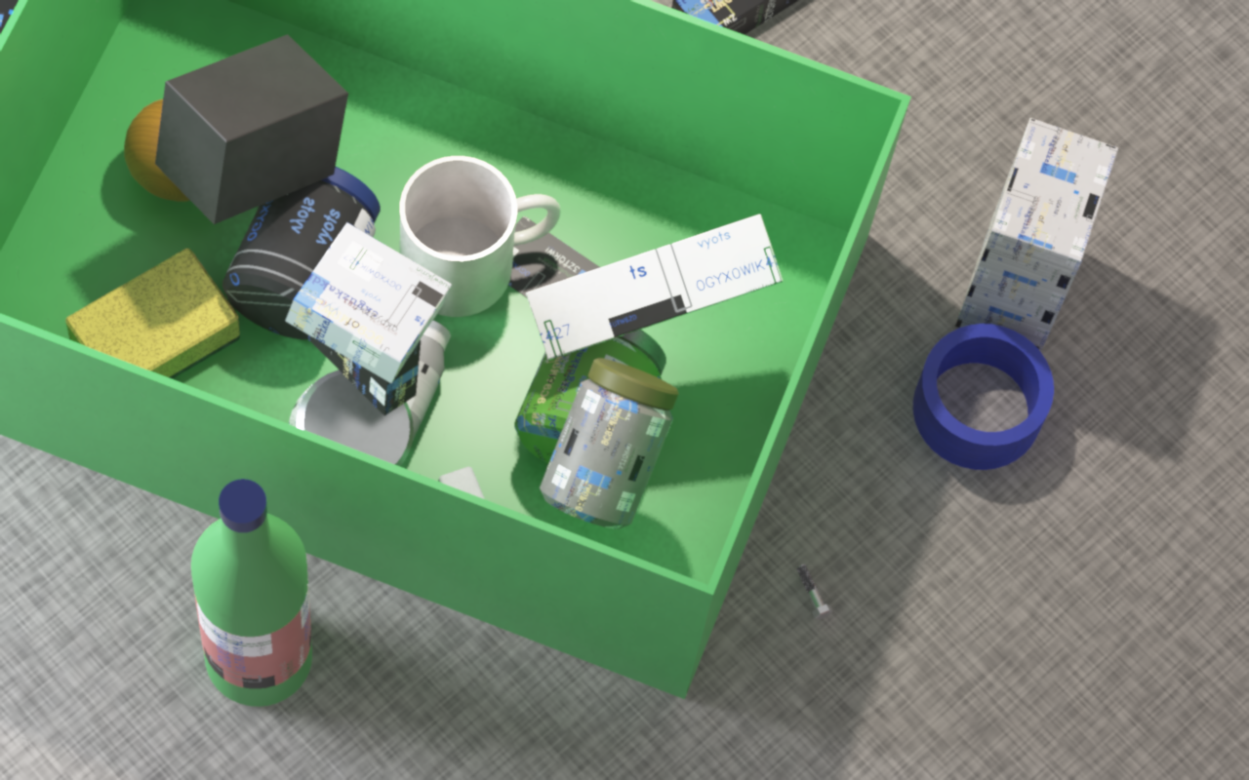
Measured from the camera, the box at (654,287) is 2.32 meters away.
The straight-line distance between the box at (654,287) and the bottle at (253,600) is 0.38 meters.
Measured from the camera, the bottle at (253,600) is 2.15 meters away.
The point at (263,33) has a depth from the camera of 2.54 meters.
